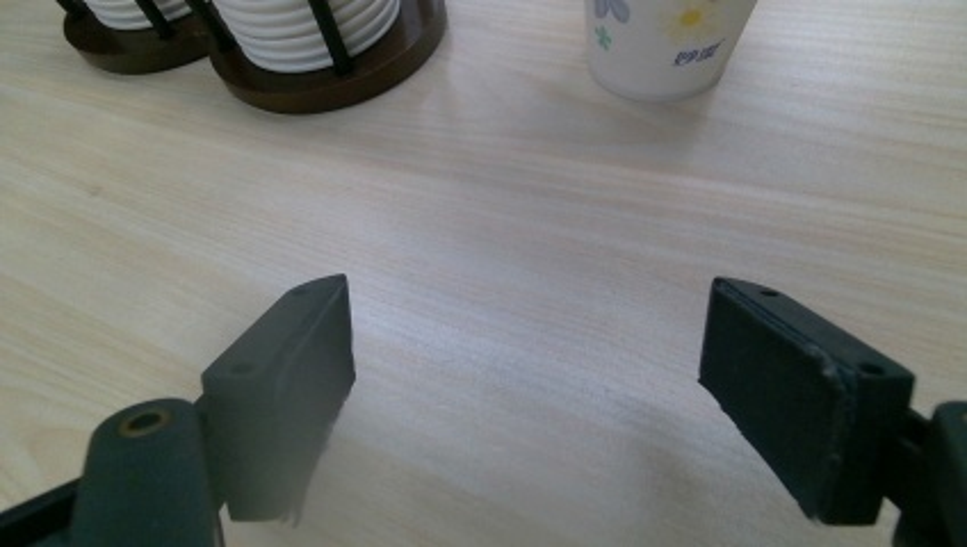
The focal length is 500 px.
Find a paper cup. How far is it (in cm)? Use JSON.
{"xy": [662, 42], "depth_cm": 15.8}
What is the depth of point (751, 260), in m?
0.146
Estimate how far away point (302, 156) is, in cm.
19.2
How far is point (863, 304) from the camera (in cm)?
13.5
